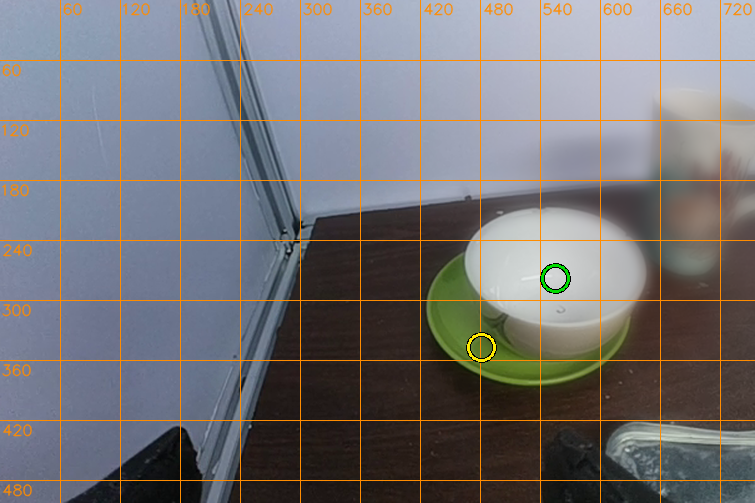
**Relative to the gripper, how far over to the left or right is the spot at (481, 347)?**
Right by 75 millimetres

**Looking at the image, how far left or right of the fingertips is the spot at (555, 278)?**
Right by 139 millimetres

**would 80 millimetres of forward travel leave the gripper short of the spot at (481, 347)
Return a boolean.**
True

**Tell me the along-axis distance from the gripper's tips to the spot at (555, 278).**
193 millimetres

